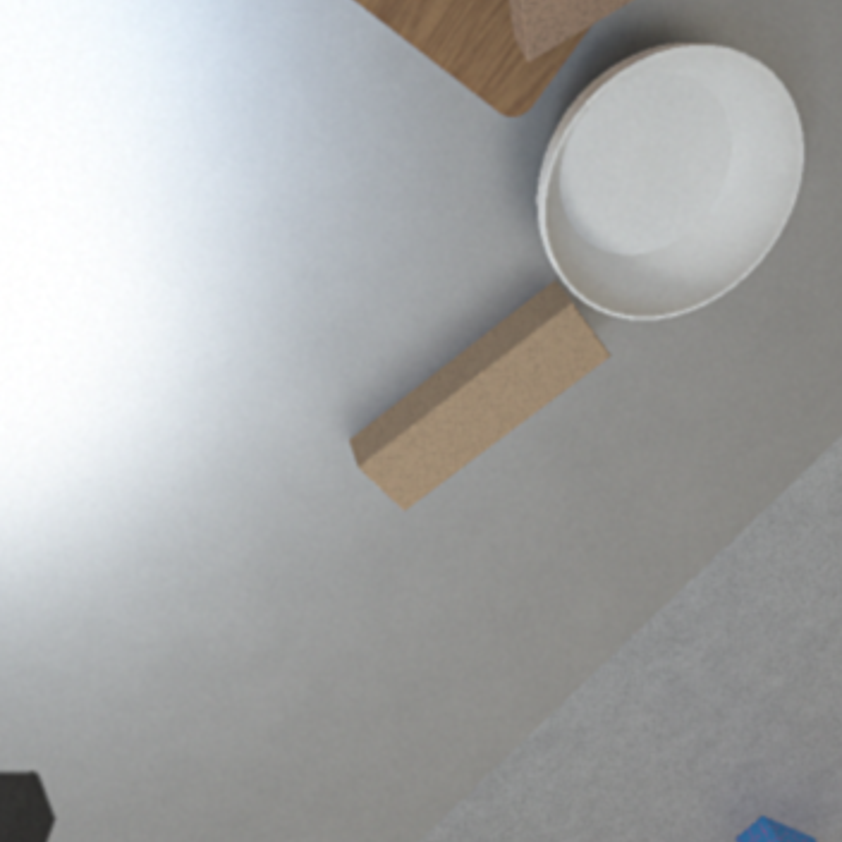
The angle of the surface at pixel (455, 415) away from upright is 89 deg.
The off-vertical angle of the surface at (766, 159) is 34 deg.
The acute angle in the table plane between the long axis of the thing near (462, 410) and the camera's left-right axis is 37 deg.
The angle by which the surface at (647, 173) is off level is 0 deg.
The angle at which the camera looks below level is 55 deg.
